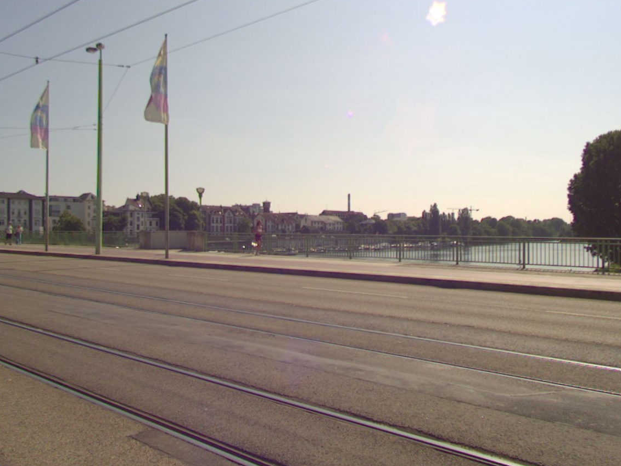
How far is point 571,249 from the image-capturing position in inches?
712

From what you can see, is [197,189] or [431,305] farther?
[197,189]

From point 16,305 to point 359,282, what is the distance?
31.8 feet

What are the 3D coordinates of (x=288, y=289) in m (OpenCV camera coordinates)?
(-0.56, 1.38, 13.87)

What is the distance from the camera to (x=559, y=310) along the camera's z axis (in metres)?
10.7

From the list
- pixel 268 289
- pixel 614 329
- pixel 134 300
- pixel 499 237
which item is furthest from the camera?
pixel 499 237

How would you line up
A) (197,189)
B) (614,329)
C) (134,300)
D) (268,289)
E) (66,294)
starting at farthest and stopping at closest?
1. (197,189)
2. (268,289)
3. (66,294)
4. (134,300)
5. (614,329)

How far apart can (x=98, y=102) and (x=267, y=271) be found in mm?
15213

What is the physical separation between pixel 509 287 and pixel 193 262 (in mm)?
13194

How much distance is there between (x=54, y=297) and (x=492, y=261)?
1448cm

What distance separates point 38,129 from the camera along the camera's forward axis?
3136 cm

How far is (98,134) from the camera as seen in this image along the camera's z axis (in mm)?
28221

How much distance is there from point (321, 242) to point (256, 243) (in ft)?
12.1

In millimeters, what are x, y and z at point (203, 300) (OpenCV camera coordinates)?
(-2086, 1271, 10673)

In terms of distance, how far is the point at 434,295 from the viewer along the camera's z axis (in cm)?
1303

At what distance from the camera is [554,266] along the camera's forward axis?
18472 mm

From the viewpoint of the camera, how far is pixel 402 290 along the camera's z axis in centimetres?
1424

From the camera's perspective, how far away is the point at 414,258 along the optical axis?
71.9 ft

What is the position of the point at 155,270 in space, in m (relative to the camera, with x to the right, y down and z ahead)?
(-6.10, 1.40, 21.31)

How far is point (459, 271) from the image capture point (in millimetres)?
17816

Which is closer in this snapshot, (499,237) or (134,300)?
(134,300)

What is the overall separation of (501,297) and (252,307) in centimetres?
640

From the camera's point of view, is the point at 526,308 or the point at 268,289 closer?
the point at 526,308
